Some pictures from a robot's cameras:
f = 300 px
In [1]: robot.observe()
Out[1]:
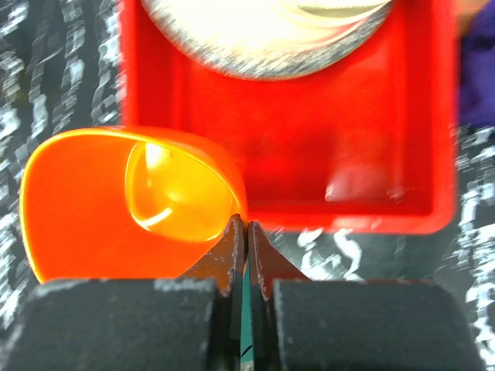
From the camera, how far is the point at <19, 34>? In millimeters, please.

412 millimetres

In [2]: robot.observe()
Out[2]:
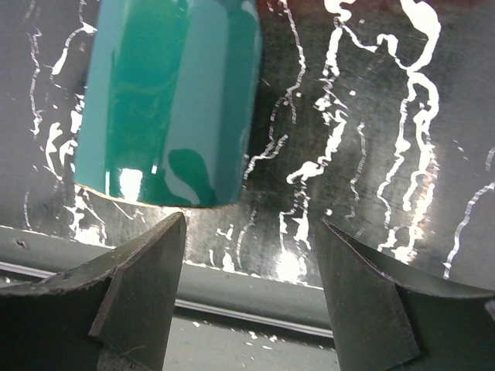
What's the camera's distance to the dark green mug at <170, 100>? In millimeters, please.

114 millimetres

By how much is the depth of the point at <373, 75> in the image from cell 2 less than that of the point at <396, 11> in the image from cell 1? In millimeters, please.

129 millimetres

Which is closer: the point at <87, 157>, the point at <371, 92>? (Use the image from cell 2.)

The point at <87, 157>

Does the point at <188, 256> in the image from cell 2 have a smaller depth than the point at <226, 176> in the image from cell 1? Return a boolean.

False

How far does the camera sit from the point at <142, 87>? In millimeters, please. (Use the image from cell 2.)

113 millimetres

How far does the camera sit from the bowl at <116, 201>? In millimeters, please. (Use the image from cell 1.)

192 millimetres

